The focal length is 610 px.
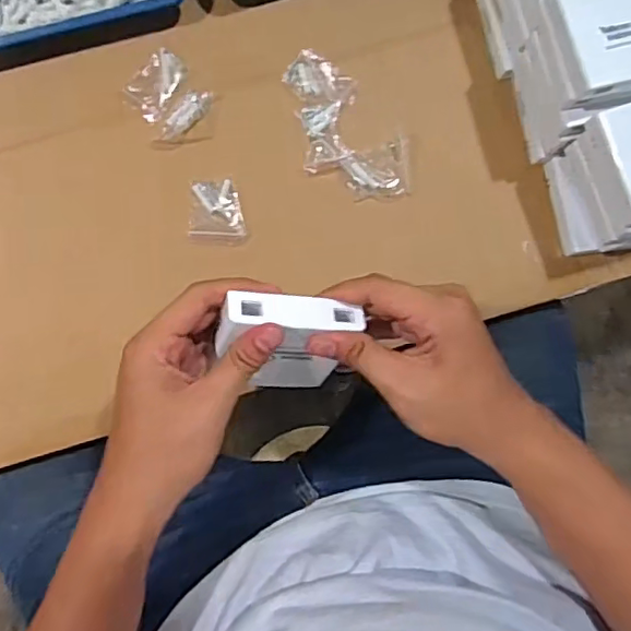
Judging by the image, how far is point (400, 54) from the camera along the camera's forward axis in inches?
22.11

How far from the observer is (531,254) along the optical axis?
21.55 inches

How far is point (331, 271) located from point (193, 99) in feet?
0.648

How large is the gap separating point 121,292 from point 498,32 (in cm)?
41.7

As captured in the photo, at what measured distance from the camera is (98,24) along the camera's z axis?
52.3cm

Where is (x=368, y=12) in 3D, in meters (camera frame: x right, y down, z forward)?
(0.051, -0.301, 0.570)

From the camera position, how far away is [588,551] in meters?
0.384

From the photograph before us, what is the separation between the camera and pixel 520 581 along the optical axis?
16.71 inches

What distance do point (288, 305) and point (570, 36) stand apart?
0.945ft

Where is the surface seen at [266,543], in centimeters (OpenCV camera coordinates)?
(-3.6, 14.9, 44.2)

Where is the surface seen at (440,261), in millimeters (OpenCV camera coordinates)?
(107, -53, 543)

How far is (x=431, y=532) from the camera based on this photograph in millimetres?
433

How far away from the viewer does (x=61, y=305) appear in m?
0.543

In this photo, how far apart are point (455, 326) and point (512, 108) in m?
0.296

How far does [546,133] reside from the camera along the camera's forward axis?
517mm

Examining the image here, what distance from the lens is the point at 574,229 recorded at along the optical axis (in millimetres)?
535
